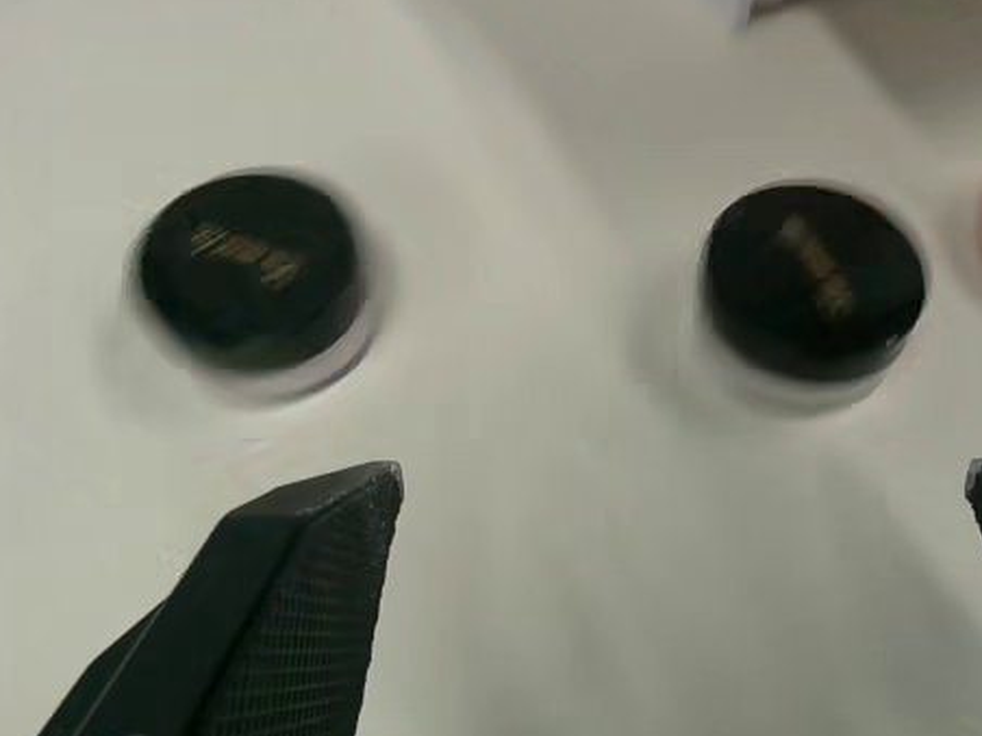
Input: Is the black compact at column 813, row 283 more than 2.5 cm wide, edge to edge? (Y/N)
Output: Y
Input: I'd like the distance from the camera to the black compact at column 813, row 283. [centimeters]
Output: Looks like 18.1 cm.
